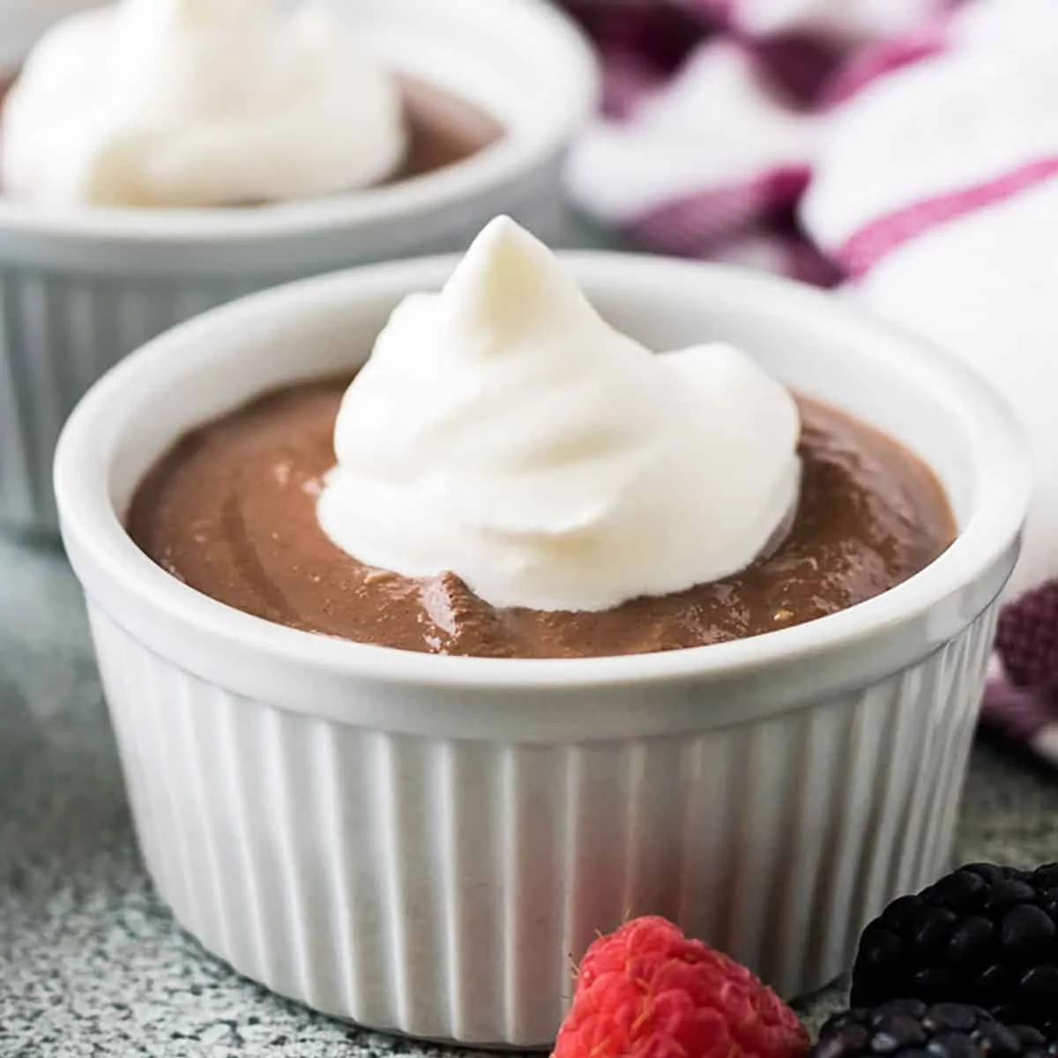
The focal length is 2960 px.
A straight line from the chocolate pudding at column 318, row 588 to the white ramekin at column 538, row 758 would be thirty-two millimetres long.
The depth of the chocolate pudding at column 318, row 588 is two hundred eighty-four millimetres.
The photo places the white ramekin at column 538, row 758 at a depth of two hundred sixty-four millimetres.
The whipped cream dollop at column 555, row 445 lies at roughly two hundred eighty-four millimetres from the camera.
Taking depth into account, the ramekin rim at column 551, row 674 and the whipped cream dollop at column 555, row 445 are thirty-two millimetres apart.
